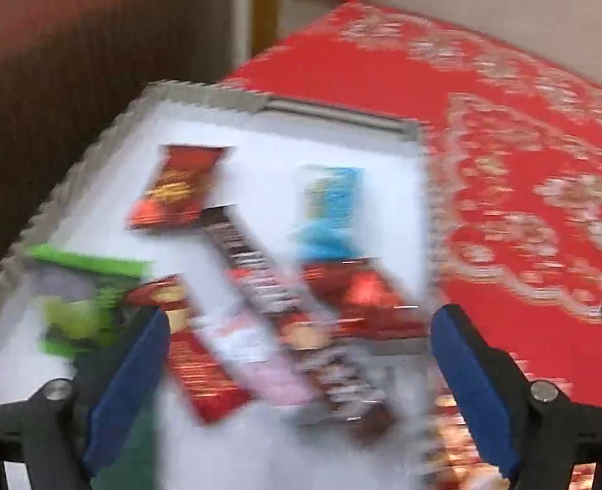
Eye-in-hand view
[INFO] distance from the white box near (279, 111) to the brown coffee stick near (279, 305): 0.176 metres
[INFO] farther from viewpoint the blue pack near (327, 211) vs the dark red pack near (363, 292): The blue pack
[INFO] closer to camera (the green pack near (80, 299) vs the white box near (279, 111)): The green pack
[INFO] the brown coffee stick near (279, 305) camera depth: 0.182 metres
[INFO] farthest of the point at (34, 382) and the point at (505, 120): The point at (505, 120)
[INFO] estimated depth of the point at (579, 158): 0.355 metres
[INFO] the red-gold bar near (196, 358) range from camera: 0.179 metres
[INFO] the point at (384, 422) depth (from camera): 0.154 metres
